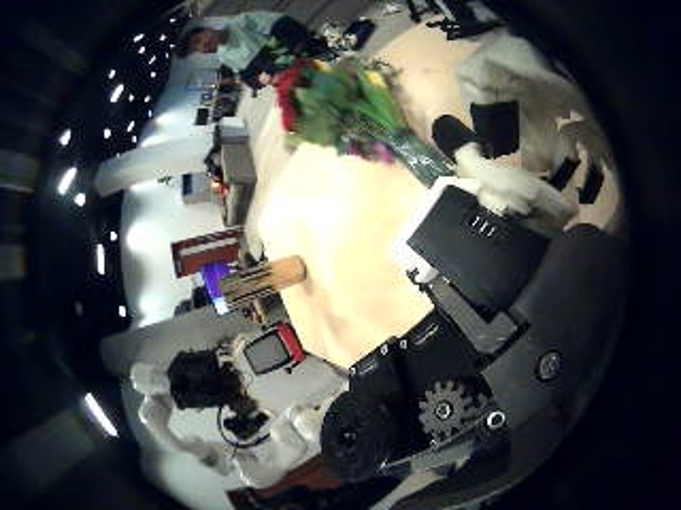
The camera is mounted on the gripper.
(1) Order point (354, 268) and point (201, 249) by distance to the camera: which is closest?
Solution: point (354, 268)
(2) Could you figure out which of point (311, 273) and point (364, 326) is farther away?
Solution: point (311, 273)
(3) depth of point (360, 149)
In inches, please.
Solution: 10.1in
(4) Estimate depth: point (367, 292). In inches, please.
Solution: 14.8in
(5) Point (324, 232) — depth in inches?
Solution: 17.4in
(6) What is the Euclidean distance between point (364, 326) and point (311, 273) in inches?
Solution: 9.5in
